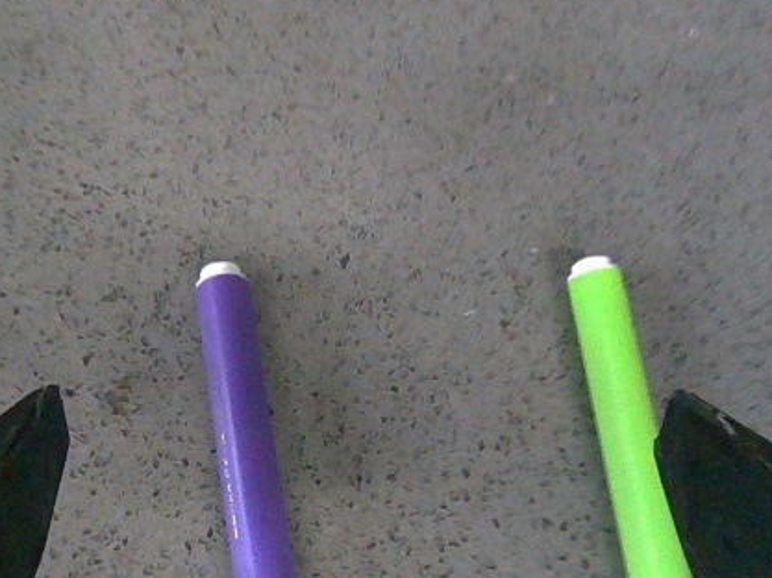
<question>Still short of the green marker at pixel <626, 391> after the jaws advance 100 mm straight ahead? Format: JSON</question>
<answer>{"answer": false}</answer>
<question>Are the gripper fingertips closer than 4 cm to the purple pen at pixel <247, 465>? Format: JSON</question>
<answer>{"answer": false}</answer>
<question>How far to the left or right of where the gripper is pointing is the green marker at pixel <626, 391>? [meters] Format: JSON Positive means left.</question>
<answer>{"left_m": -0.083}</answer>
